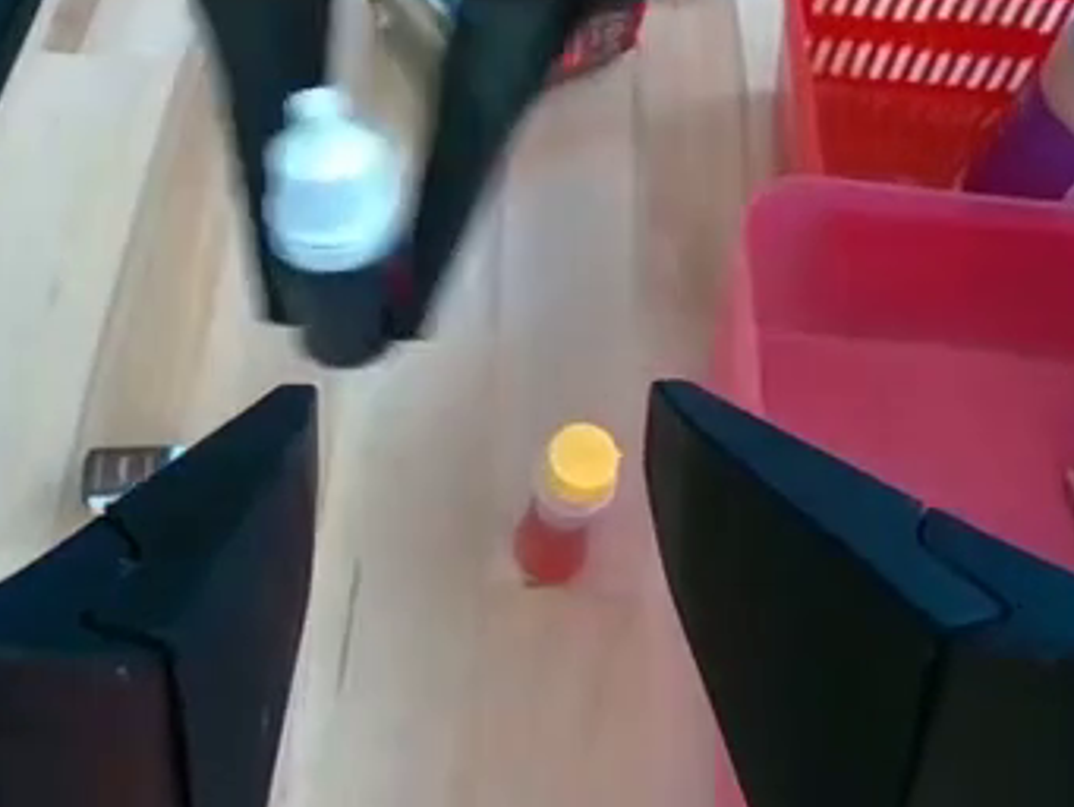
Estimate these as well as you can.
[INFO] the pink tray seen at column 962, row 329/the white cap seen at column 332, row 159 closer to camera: the white cap
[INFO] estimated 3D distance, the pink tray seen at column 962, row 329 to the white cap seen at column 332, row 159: 25 cm
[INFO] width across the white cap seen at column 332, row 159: 2 cm
